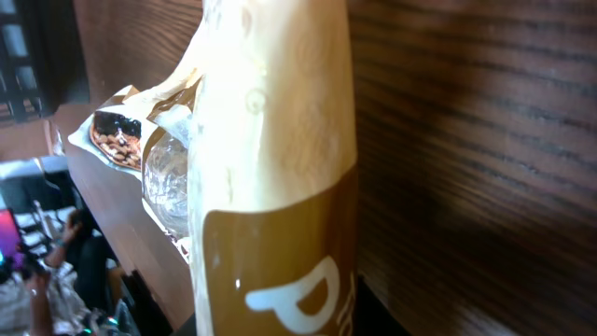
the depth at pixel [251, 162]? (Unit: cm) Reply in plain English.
Along the camera's viewing axis, pixel [251, 162] is 5.5 centimeters out.
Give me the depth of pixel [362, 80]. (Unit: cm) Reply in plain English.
Pixel [362, 80] is at a depth of 9.2 centimeters.
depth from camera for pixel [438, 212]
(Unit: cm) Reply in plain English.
From where the picture was taken, pixel [438, 212] is about 8.5 centimeters away.
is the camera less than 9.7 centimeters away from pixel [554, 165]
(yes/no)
yes
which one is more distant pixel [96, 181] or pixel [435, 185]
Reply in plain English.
Between pixel [96, 181] and pixel [435, 185], the more distant from the lens is pixel [96, 181].
